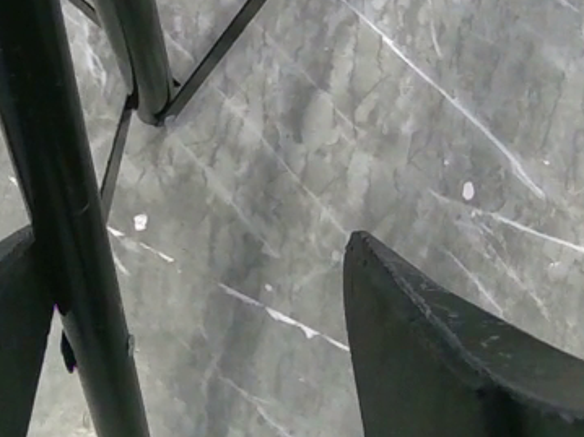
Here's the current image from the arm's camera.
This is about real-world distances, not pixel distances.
- Length of the straight line joining point column 456, row 421 and point column 196, row 135?
- 24.2cm
- Roughly how much farther back than point column 456, row 421 is point column 209, row 140?
- 22.7cm
- How far is point column 196, row 135 from me, looking through this camera?
- 30.9cm
- How far is point column 223, row 411 from point column 183, row 26?
- 17.1cm
- Now find how far point column 301, row 52 is from point column 332, row 353.
- 13.4cm
- Estimate how far from the lens point column 183, row 26 is.
- 31.9cm
